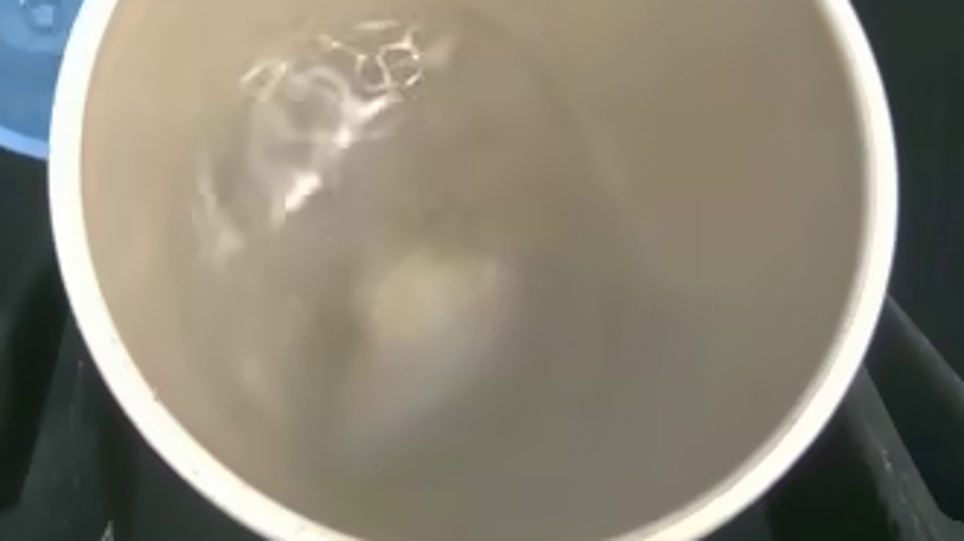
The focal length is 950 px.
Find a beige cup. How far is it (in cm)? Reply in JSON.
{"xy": [473, 167], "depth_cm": 12.6}
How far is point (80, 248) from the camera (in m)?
0.075
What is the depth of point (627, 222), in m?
0.117
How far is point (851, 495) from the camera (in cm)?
8.2
